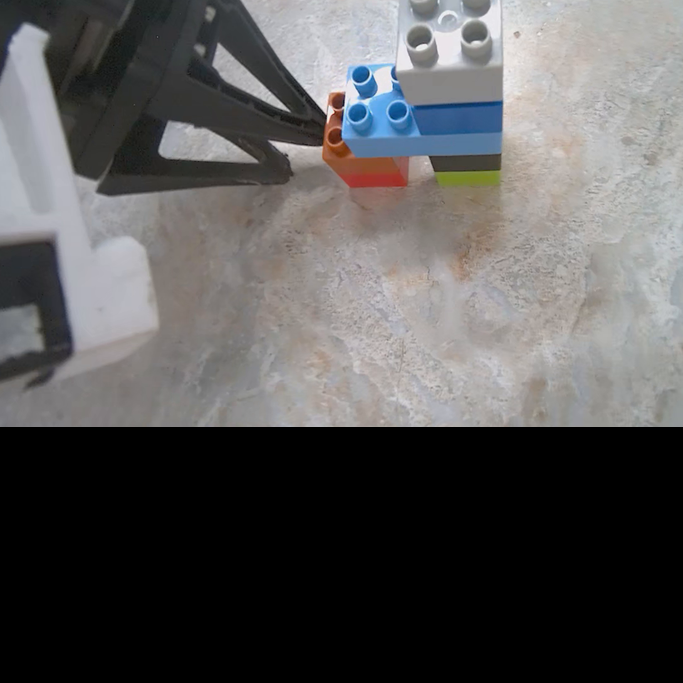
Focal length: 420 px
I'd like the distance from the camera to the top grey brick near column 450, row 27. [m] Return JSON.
{"answer_m": 0.111}
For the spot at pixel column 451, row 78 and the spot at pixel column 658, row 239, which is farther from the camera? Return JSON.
{"answer": "spot at pixel column 658, row 239"}
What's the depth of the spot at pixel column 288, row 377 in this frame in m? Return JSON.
{"answer_m": 0.208}
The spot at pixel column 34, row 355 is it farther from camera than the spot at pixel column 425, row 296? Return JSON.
{"answer": false}
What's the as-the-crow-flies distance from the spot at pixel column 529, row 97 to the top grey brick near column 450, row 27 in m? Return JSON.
{"answer_m": 0.112}
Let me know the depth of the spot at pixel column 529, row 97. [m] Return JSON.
{"answer_m": 0.200}
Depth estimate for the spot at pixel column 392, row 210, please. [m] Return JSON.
{"answer_m": 0.211}
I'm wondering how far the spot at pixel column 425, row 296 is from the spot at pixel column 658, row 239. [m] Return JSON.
{"answer_m": 0.108}
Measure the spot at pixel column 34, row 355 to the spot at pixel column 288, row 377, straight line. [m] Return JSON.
{"answer_m": 0.110}
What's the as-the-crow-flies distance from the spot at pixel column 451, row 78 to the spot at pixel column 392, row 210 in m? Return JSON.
{"answer_m": 0.103}
